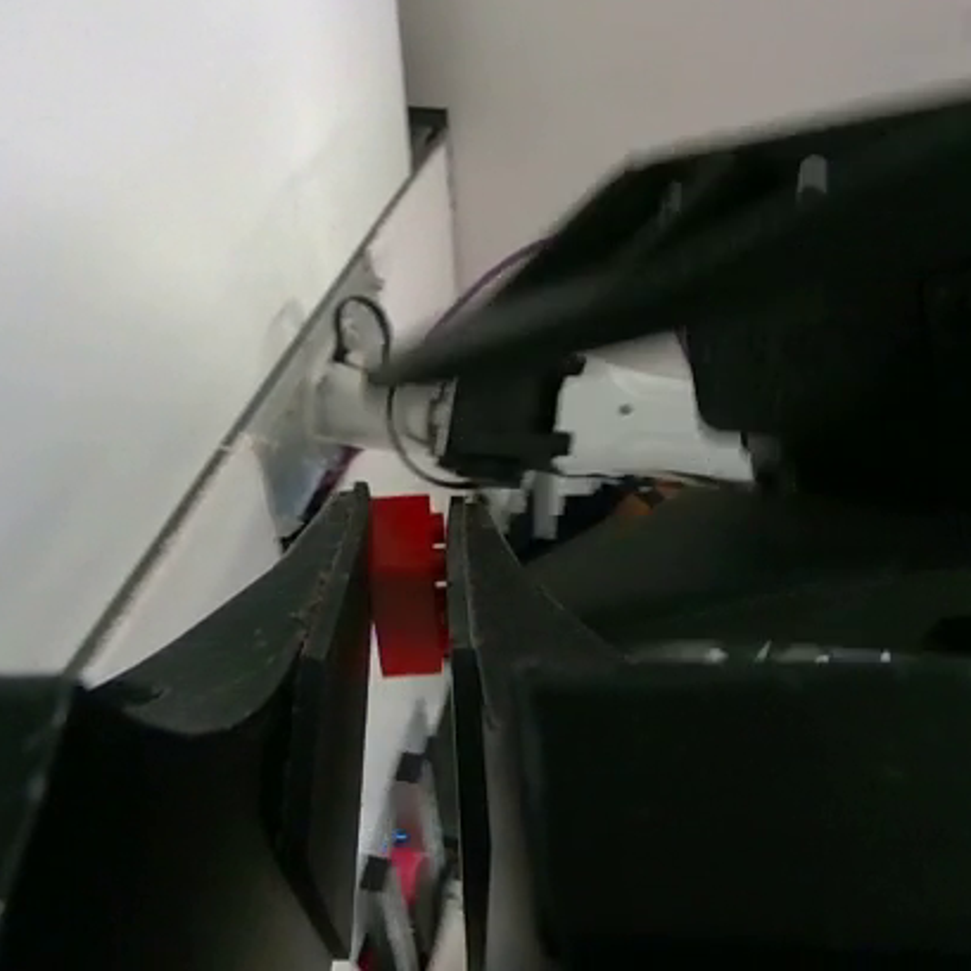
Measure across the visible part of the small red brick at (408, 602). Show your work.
Actual span ≈ 2.6 cm
Endpoints: (404, 497), (411, 675)
Span in pixels = √((411 − 404)² + (675 − 497)²) = 178 px
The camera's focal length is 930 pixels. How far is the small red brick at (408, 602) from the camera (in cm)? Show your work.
Distance from the camera = focal length × actual span / span in pixels = 930 × 2.6 / 178 = 13.6 cm
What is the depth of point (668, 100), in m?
0.748
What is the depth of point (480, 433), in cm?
54.6
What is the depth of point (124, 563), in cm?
41.6
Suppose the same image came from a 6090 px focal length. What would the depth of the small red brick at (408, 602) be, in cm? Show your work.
Distance from the camera = focal length × actual span / span in pixels = 6090 × 2.6 / 178 = 89.0 cm
